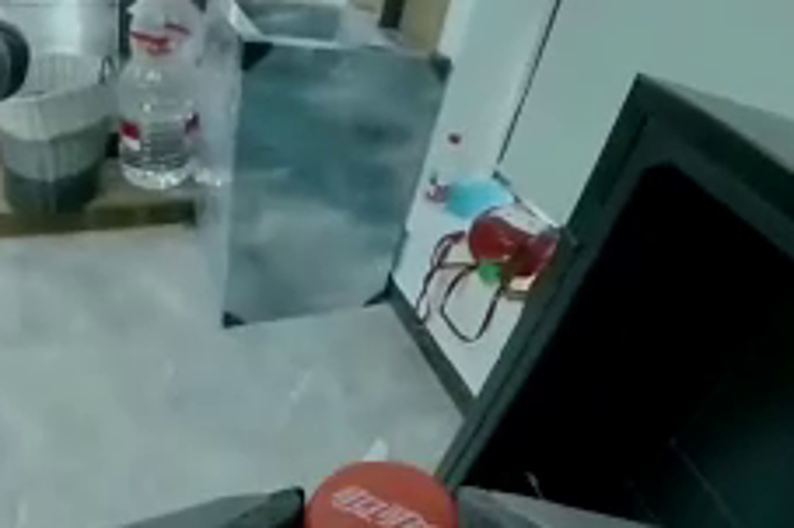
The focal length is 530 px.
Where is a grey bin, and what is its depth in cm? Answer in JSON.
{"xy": [323, 106], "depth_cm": 117.4}
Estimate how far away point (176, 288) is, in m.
1.534
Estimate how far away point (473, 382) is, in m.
1.339
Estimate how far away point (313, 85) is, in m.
1.132
